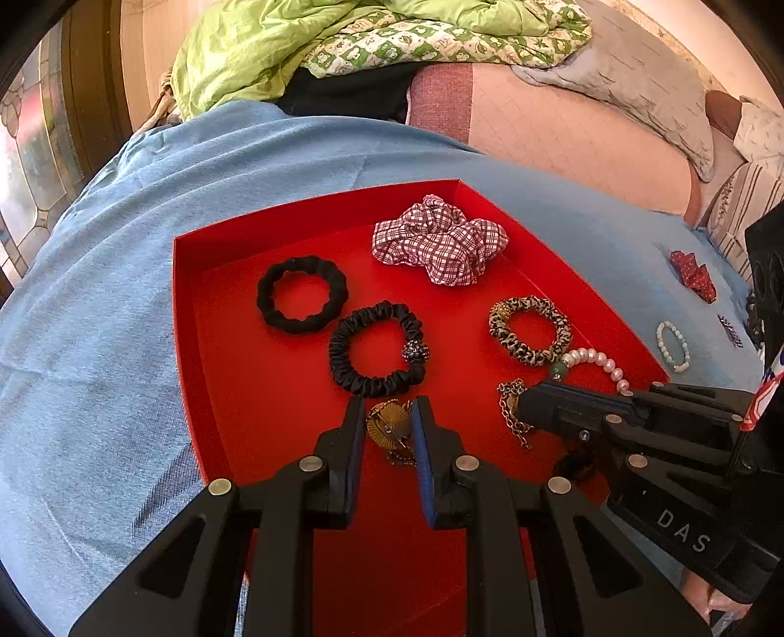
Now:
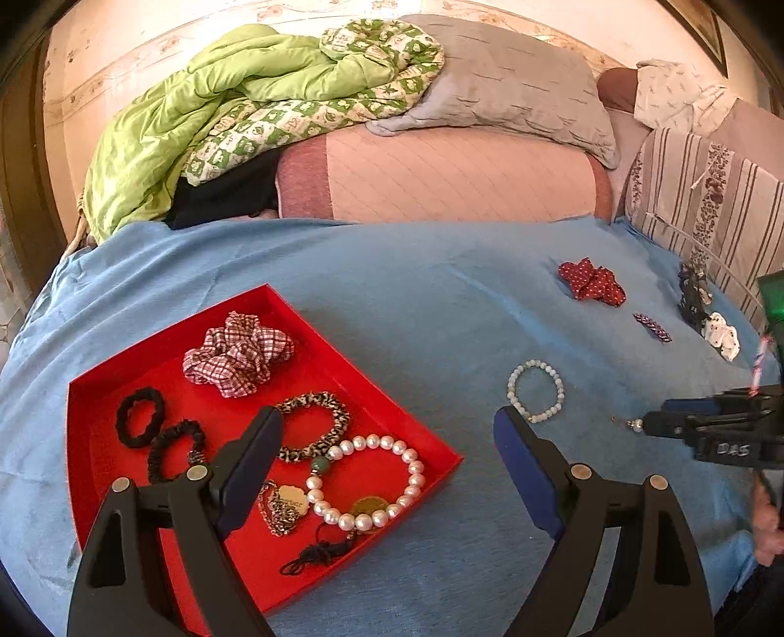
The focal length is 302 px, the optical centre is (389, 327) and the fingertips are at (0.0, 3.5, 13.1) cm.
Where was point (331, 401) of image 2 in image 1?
[555, 309]
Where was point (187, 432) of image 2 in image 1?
[390, 319]
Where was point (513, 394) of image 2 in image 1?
[663, 344]
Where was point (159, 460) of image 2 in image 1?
[348, 352]
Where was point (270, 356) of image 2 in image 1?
[494, 249]
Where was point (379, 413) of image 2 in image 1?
[592, 330]
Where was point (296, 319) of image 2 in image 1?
[507, 220]
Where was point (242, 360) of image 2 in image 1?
[469, 246]
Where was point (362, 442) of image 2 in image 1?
[585, 354]
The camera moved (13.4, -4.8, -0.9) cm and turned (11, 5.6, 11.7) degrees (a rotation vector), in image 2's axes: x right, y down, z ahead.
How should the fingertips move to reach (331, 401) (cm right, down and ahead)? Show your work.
Same point in image 1: (555, 309)
Lens distortion: too large to triangulate
Depth ≈ 20.4 cm
Right of the camera ≈ -4.0 cm
Down from the camera ≈ 5.2 cm
From the fingertips = (right, down, depth) − fingertips = (-4.0, 5.2, 20.4) − (0.0, 3.5, 13.1) = (-4.0, 1.7, 7.3) cm
Between the fingers? no
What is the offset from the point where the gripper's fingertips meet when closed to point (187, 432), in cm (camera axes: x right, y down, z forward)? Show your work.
Same point in image 1: (390, 319)
Lens distortion: too large to triangulate
Depth ≈ 17.3 cm
Right of the camera ≈ -14.6 cm
Down from the camera ≈ 7.7 cm
From the fingertips = (right, down, depth) − fingertips = (-14.6, 7.7, 17.3) − (0.0, 3.5, 13.1) = (-14.6, 4.2, 4.2) cm
Between the fingers? no
